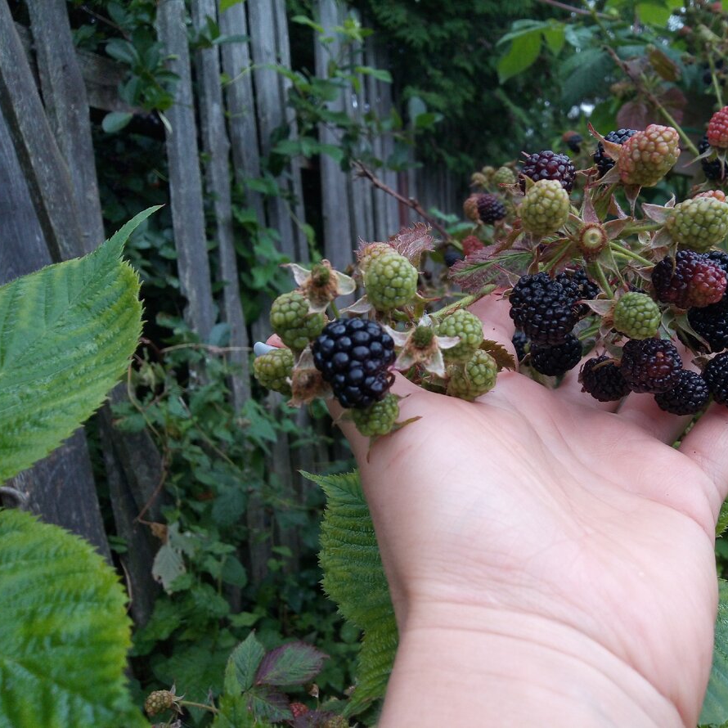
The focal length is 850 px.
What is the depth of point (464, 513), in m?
0.204
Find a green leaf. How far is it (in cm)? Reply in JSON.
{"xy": [357, 583], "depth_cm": 25.2}
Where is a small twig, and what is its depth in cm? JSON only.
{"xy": [401, 198], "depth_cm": 39.8}
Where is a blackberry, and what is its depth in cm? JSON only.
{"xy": [356, 361], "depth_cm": 19.6}
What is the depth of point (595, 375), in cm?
25.0
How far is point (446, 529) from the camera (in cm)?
20.2
